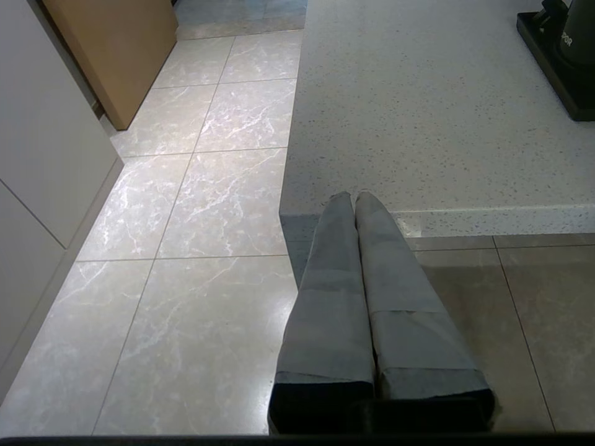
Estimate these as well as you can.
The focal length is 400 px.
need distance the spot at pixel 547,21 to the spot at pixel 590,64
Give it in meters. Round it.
0.13
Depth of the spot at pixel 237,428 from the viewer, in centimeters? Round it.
106
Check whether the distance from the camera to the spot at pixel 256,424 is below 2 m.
yes
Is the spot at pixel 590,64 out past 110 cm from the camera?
no
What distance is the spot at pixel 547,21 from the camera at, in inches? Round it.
21
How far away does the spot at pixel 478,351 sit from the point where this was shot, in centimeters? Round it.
114
